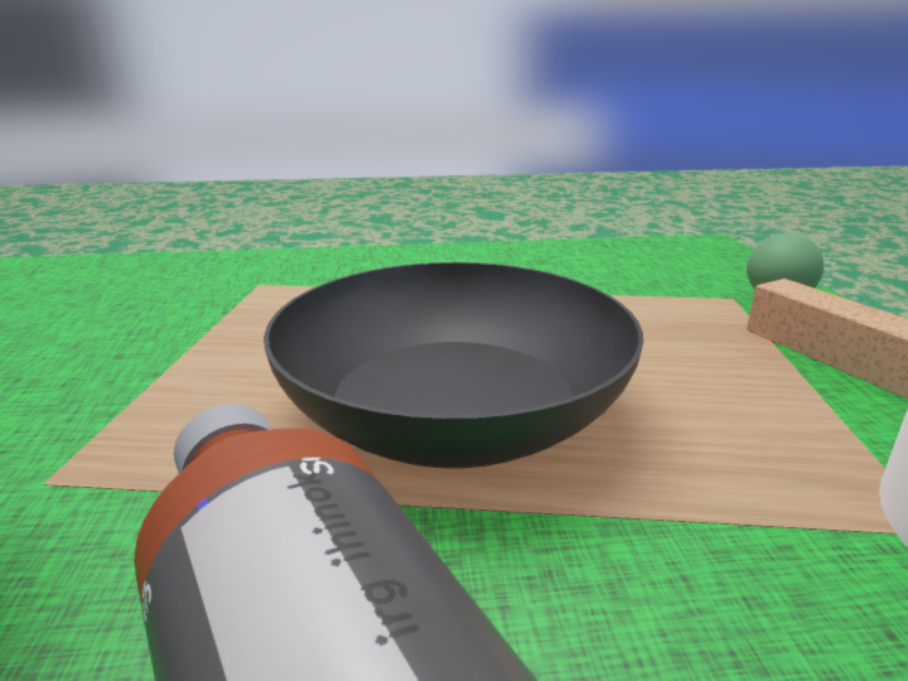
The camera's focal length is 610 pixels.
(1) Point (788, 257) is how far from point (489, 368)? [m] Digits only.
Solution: 0.206
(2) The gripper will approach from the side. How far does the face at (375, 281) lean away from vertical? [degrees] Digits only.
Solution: 11
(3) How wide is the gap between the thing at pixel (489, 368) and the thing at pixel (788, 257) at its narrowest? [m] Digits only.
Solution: 0.148
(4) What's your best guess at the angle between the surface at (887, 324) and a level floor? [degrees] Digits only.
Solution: 2
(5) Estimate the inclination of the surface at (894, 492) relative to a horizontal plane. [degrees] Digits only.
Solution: 90
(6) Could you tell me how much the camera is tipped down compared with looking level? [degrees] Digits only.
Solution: 25
